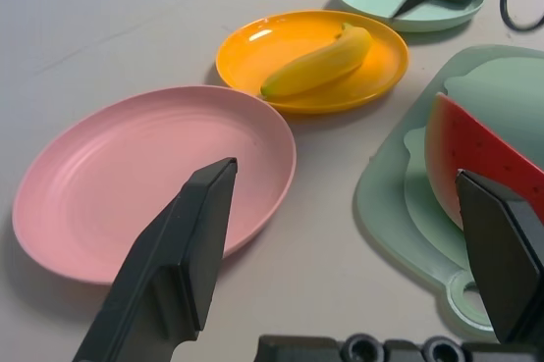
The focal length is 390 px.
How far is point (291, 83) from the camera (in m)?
0.364
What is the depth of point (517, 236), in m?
0.088
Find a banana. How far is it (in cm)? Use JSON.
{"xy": [317, 68], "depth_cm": 36.4}
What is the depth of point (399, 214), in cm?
27.2
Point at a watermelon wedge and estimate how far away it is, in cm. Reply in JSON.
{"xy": [459, 143], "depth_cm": 23.4}
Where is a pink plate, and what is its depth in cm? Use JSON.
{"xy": [101, 181], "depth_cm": 30.1}
